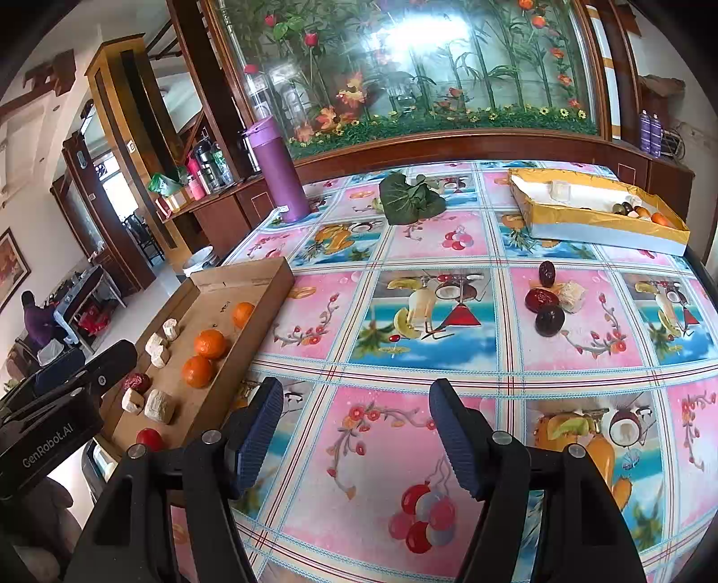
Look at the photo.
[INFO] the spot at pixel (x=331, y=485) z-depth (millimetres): 157
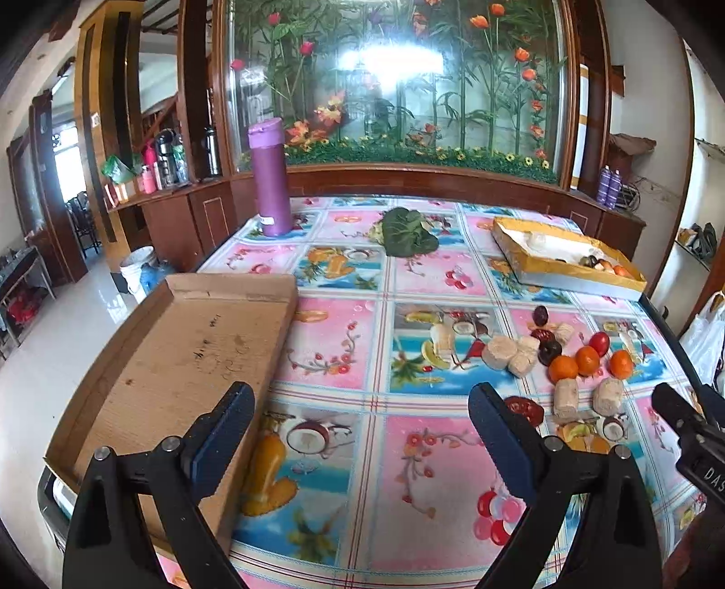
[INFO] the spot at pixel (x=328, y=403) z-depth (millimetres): 224
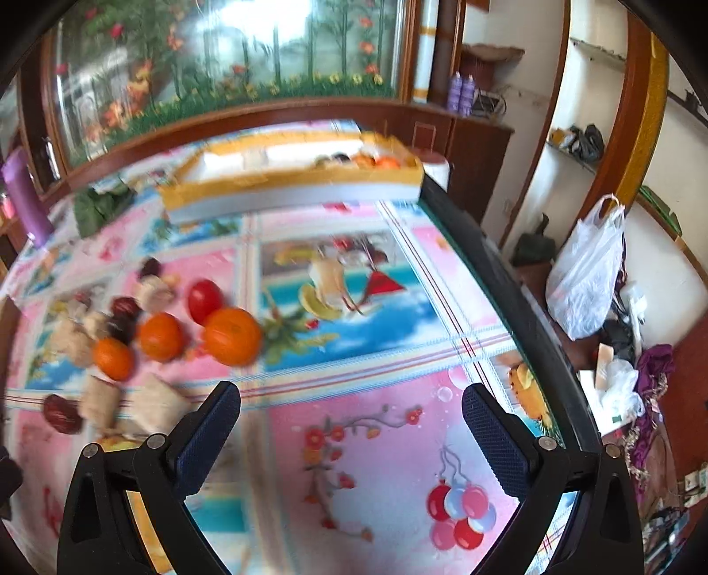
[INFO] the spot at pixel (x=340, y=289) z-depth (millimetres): 204
